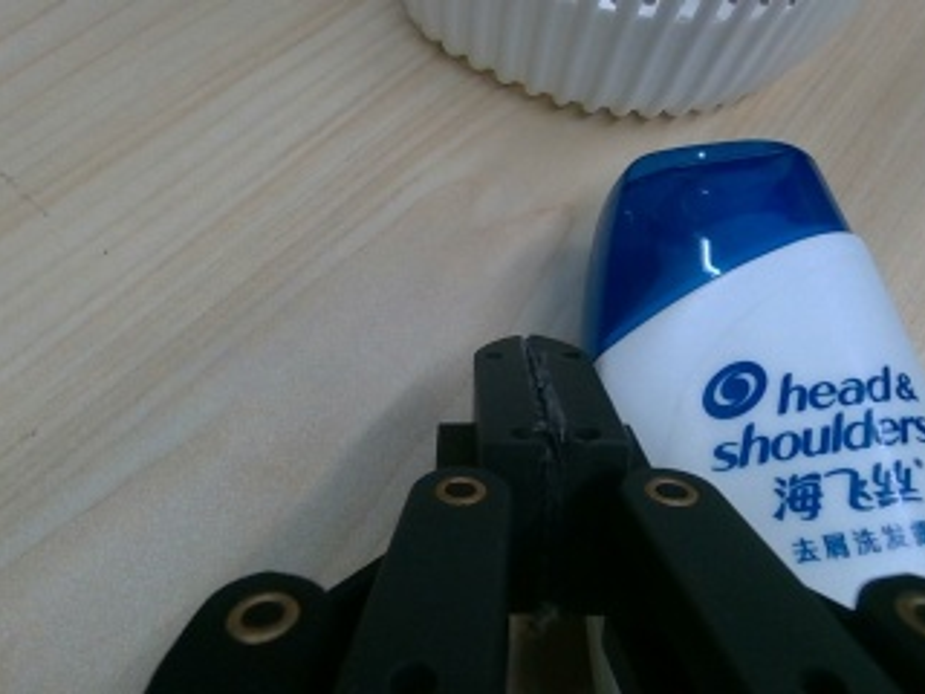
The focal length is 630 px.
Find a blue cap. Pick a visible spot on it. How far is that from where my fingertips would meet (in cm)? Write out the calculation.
Where the fingertips would meet: at (524, 389), depth ≈ 11.4 cm
Blue cap: at (712, 218), depth ≈ 10.4 cm
Ahead = object depth − fingertip depth = 10.4 − 11.4 = -1.0 cm
Right of the fingertips ≈ 3.1 cm
Down from the fingertips ≈ -2.9 cm
Distance = √(ahead² + right² + down²) = √((-1.0)² + 3.1² + (-2.9)²) = 4.4 cm
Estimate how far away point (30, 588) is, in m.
0.104
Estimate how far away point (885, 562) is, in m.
0.080
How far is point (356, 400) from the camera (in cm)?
12.1
